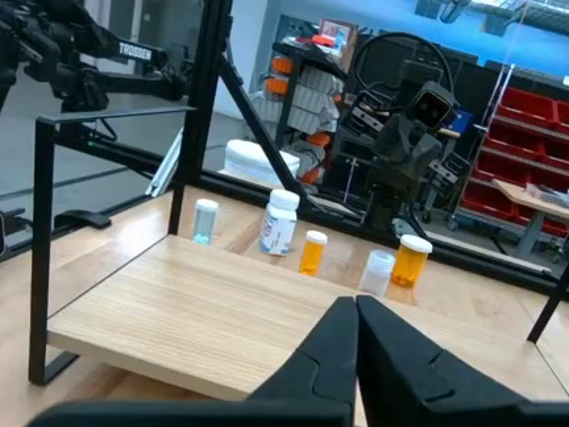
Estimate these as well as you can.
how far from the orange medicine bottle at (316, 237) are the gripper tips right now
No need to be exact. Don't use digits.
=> Sixteen inches.
